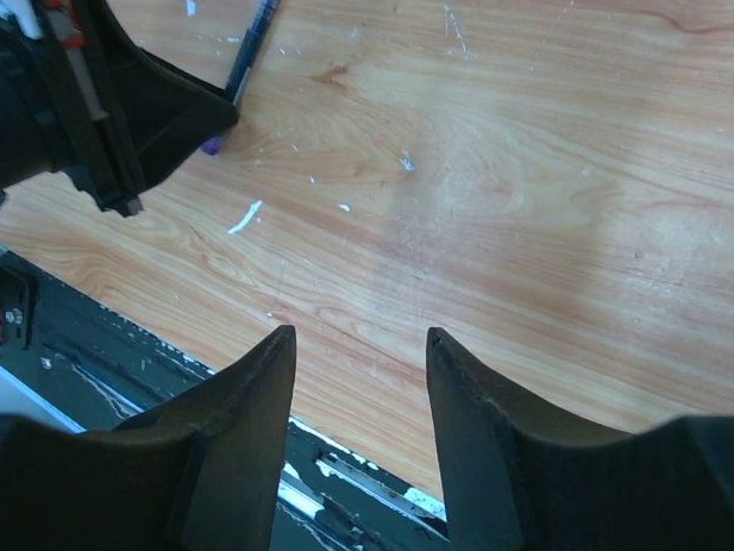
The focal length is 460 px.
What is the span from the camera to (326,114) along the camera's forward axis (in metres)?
0.254

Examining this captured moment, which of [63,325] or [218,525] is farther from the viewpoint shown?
[63,325]

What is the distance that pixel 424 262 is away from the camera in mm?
240

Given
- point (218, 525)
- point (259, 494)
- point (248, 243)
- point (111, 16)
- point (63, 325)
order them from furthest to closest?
1. point (63, 325)
2. point (248, 243)
3. point (111, 16)
4. point (259, 494)
5. point (218, 525)

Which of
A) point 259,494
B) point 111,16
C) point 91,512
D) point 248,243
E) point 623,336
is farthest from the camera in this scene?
point 248,243

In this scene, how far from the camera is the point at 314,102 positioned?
10.08 inches

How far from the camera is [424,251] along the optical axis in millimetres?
239

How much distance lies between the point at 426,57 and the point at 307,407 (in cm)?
20.9

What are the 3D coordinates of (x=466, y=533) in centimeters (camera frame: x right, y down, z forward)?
(2.0, 5.2, 9.2)

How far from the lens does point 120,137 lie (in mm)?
203

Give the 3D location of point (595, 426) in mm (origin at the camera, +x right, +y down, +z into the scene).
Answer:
(37, 24, 74)

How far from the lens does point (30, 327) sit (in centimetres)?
41.2

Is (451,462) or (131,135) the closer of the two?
(451,462)

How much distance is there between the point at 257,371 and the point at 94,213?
321mm

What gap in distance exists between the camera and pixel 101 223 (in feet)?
1.154

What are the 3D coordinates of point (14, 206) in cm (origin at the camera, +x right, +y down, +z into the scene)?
(-31.2, -6.1, 40.3)

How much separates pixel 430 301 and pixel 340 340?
6.1 centimetres

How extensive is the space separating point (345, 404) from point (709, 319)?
7.28 inches

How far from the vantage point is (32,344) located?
16.37 inches

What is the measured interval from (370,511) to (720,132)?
0.849ft

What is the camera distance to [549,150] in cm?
20.7

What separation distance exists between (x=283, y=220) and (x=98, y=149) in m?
0.108

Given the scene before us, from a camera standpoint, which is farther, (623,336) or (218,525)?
(623,336)
